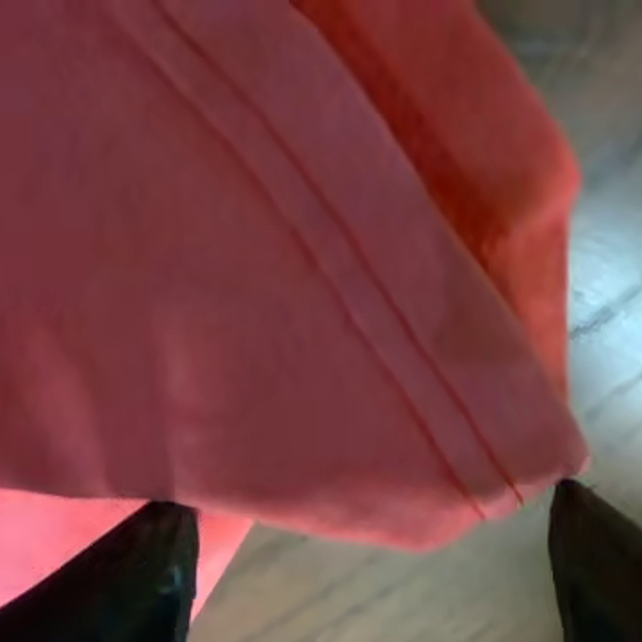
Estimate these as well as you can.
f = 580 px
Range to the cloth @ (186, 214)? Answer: Roughly 7.6 centimetres.
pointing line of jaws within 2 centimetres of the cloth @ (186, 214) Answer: No.
